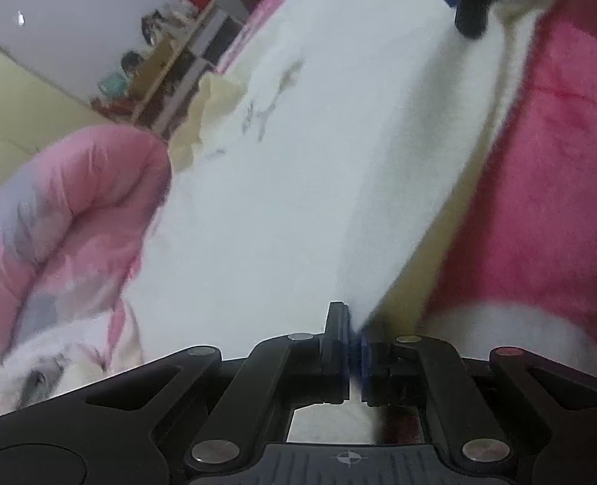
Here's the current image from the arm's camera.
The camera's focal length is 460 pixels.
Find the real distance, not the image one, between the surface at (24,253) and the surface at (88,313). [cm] 16.5
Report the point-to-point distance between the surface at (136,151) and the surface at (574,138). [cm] 82.3
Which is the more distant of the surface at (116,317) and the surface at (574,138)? surface at (116,317)
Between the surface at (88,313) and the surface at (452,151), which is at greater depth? surface at (88,313)
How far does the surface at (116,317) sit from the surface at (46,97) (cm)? 176.7
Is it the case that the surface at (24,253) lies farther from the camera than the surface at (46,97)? Nope.
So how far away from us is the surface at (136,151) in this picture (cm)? 83.1
